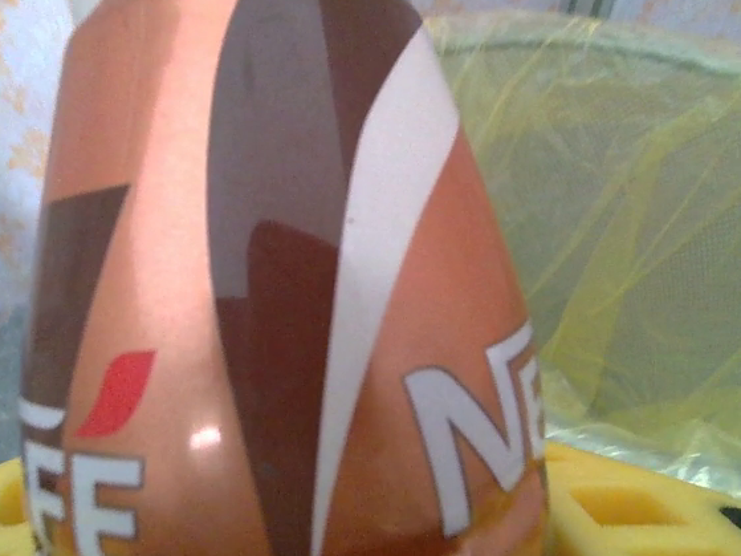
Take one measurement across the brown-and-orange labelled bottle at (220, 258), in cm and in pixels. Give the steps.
Actual size ≈ 5.1 cm
Endpoints: (39, 258), (508, 258)
Apparent size = 508 - 39 = 469 px
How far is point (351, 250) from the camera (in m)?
0.049
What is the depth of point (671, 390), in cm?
34.4
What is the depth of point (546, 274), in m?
0.400
